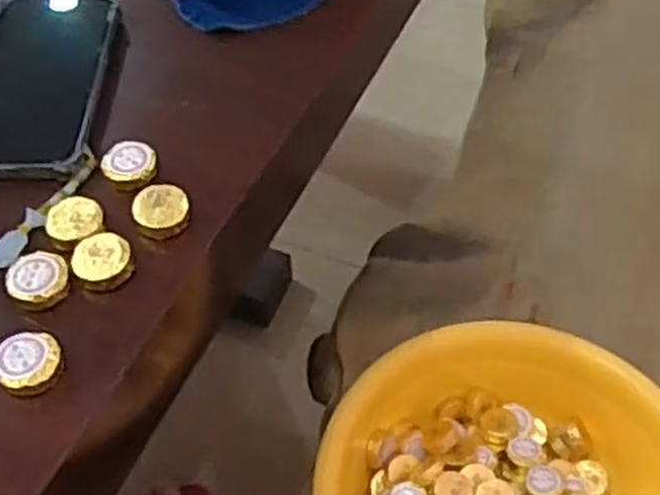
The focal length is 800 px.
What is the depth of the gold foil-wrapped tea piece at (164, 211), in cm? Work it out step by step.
Edges: (131, 211), (191, 211)
True span ≈ 3.4 cm
Span in the image = 191 - 131 = 60 px
Distance from the camera = focal length × true span / span in the image = 800 × 3.4 / 60 = 45.3 cm
